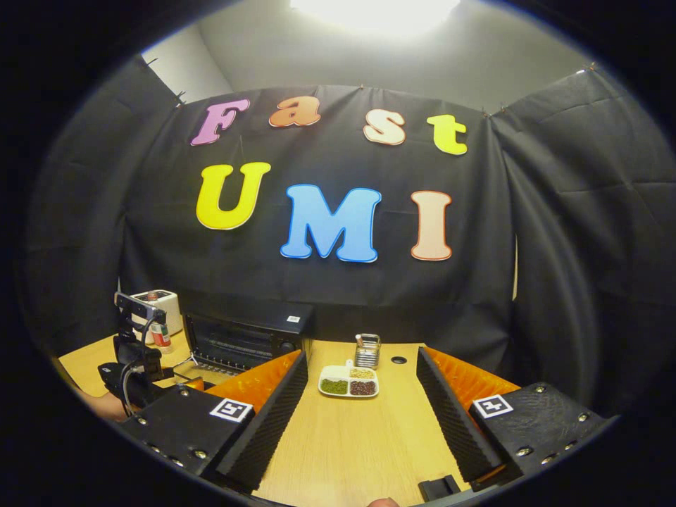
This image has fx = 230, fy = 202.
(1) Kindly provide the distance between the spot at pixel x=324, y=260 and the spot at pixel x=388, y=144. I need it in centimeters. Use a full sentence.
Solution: The direct distance between the spot at pixel x=324, y=260 and the spot at pixel x=388, y=144 works out to 54.8 centimetres.
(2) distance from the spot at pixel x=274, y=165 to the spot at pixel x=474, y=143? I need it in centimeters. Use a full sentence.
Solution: The actual distance between the spot at pixel x=274, y=165 and the spot at pixel x=474, y=143 is close to 84.3 centimetres.
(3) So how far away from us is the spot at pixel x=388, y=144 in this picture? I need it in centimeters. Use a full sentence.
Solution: The spot at pixel x=388, y=144 sits 74.6 centimetres from the camera.
